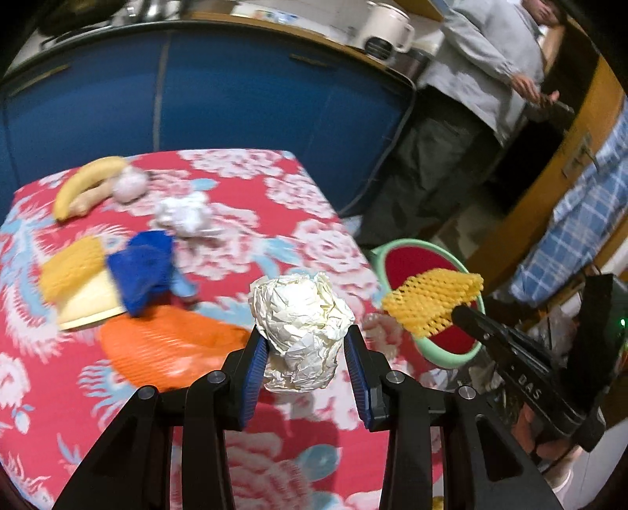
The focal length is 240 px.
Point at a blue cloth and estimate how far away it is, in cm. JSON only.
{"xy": [145, 270], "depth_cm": 15.3}
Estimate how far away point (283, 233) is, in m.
0.296
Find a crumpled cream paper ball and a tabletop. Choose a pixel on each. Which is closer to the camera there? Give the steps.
Crumpled cream paper ball: at (300, 325), depth ≈ 9.9 cm
Tabletop: at (297, 203), depth ≈ 34.4 cm
Depths: 9.9 < 34.4
Answer: crumpled cream paper ball
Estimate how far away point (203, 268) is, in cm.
22.7
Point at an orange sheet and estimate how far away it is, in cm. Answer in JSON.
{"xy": [165, 345], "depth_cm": 13.9}
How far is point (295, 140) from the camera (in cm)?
66.8
